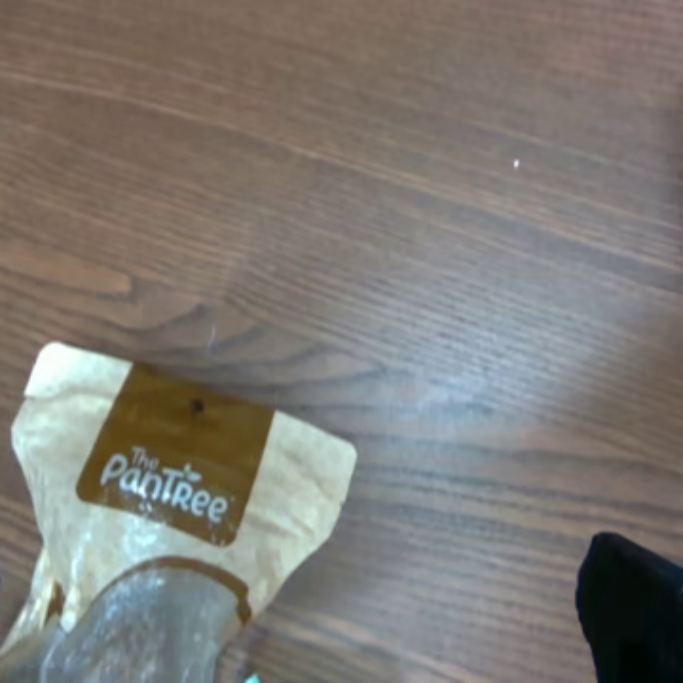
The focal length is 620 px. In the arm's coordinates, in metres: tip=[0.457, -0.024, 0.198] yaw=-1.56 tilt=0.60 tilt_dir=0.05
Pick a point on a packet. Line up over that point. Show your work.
Packet: at (188, 484)
Spot straight below the gripper: (289, 478)
Error right in the image ≈ -0.041 m
Error up in the image ≈ -0.002 m
Image right, in the arm's axes = (cos(yaw), sin(yaw)) = (cos(-1.56), sin(-1.56)) = (0.011, -1.000)
Image up, in the arm's axes = (-sin(yaw), cos(yaw)) = (1.000, 0.011)
Move = error right × image right + error up × image up = -0.041 × (0.011, -1.000) + (-0.002) × (1.000, 0.011) = (-0.002, 0.041) m
New position = tip + move = (0.457, -0.024) + (-0.002, 0.041) = (0.455, 0.017) m
Length of the move = √((-0.002)² + 0.041²) = 0.041 m
Lined up to begin with (within 0.02 m)? 0.041 ≥ 0.02, so no
